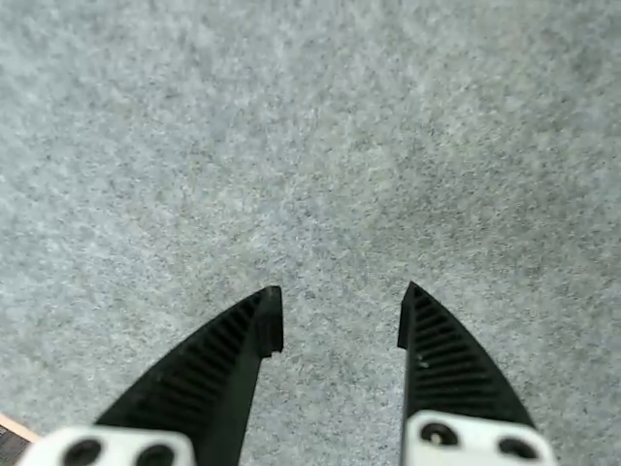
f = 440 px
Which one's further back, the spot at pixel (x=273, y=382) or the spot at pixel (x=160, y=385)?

the spot at pixel (x=273, y=382)

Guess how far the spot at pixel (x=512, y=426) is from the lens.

3.0 inches

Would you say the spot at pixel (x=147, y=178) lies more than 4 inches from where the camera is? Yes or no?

yes

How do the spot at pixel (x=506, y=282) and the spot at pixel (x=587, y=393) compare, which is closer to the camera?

the spot at pixel (x=506, y=282)

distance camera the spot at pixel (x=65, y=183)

6.2 inches

